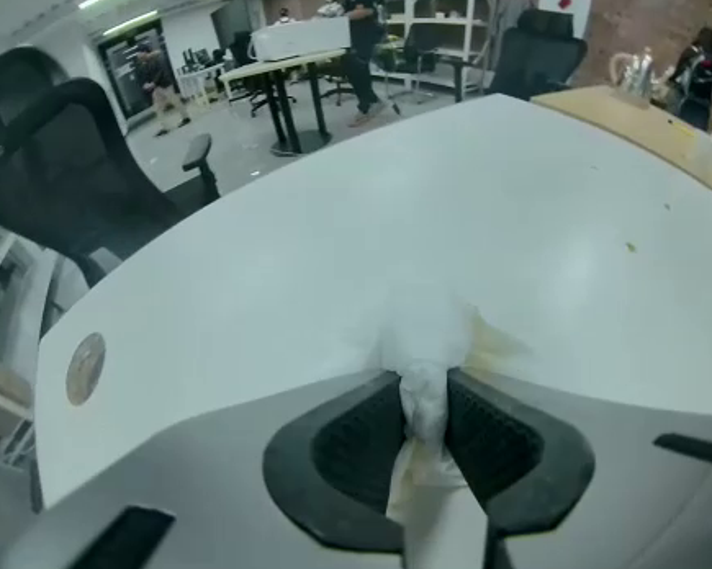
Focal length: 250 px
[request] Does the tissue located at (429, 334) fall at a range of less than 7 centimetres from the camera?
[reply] No.
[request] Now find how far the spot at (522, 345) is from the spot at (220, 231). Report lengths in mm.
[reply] 234 millimetres.
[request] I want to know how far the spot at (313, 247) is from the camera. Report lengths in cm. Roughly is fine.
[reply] 17 centimetres.
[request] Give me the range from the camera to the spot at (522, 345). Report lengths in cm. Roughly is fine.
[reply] 11 centimetres.
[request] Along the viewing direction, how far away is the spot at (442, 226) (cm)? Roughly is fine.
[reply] 17 centimetres.
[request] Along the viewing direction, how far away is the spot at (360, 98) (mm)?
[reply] 1949 millimetres.
